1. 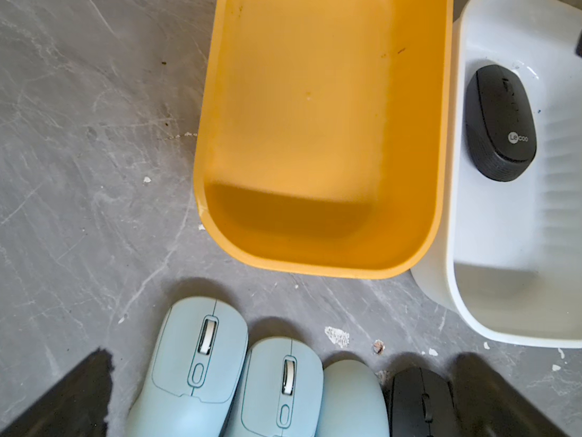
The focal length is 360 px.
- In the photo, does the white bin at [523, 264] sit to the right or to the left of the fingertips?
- Right
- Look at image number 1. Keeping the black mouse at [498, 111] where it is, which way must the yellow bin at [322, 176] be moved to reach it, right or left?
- Right
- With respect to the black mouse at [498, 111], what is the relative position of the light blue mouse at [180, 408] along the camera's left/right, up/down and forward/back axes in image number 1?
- Left 24.1 cm / down 17.7 cm / back 8.6 cm
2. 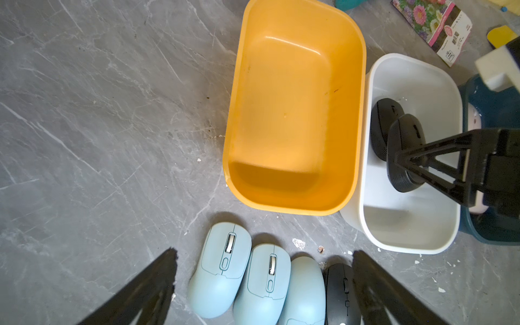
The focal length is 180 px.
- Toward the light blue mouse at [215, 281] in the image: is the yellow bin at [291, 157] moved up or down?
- Down
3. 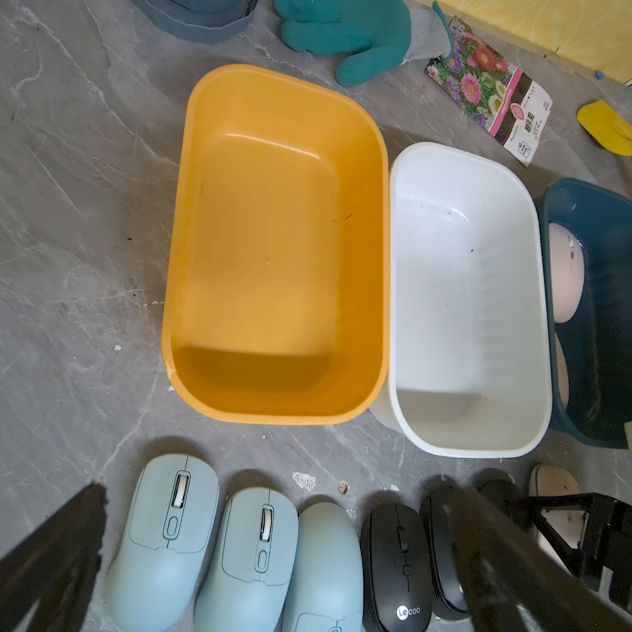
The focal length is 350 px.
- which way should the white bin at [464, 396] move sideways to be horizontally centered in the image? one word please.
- Left
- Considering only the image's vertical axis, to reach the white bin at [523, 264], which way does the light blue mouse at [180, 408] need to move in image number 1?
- Up
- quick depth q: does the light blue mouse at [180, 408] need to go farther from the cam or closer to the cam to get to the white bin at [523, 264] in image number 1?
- Farther
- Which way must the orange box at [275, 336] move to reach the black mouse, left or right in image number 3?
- Right
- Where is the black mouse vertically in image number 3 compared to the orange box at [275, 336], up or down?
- Down
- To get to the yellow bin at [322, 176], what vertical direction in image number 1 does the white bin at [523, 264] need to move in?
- Up
